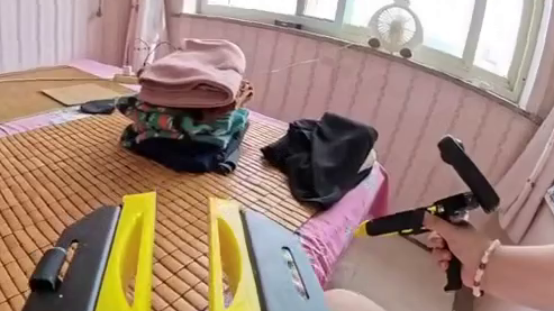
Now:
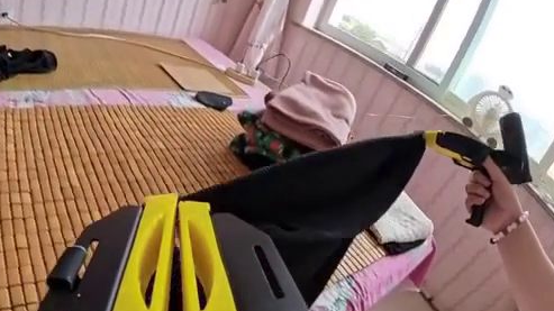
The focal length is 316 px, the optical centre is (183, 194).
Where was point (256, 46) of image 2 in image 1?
[144, 48]
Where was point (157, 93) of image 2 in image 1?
[38, 117]
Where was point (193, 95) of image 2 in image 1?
[78, 108]
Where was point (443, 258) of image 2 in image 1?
[404, 189]
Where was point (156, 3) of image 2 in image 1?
[32, 37]
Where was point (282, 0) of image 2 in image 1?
out of view
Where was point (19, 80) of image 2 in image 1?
out of view
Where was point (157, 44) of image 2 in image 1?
[40, 74]
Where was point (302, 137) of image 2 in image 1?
[189, 100]
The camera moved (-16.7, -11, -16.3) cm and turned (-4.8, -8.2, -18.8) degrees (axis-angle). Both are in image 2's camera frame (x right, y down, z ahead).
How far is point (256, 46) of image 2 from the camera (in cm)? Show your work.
Same point in image 1: (144, 48)
Lens distortion: too large to triangulate
Depth by eye ≈ 245.6 cm
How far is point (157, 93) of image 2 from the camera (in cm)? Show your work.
Same point in image 1: (38, 117)
Lens distortion: too large to triangulate
Depth by eye ≈ 143.9 cm
